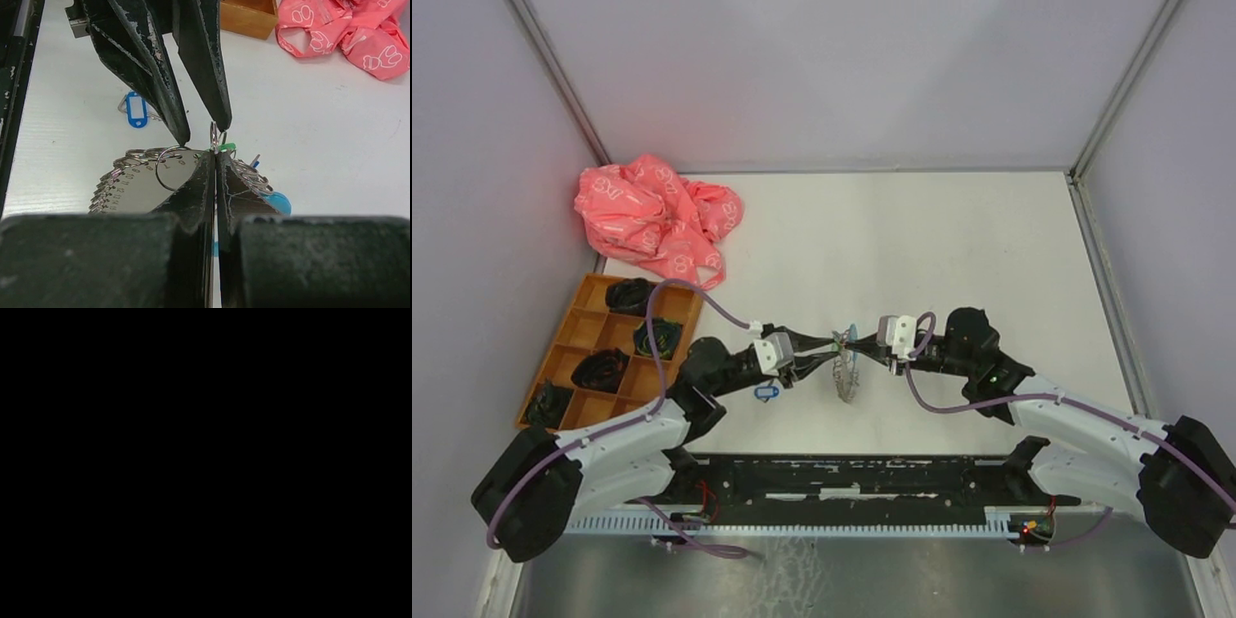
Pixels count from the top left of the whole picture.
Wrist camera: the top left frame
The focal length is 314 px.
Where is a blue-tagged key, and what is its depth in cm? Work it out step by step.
Location: (134, 109)
Edge pixels: (123, 98), (148, 123)
Size in the image = √((148 - 123)² + (123 - 98)²) = 35 px
Physical size ≈ 4.2 cm
Depth = focal length · physical size / size in the image = 314 · 4.2 / 35 = 37.7 cm
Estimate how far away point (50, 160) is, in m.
0.308
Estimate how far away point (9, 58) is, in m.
0.349
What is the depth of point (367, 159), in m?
0.450
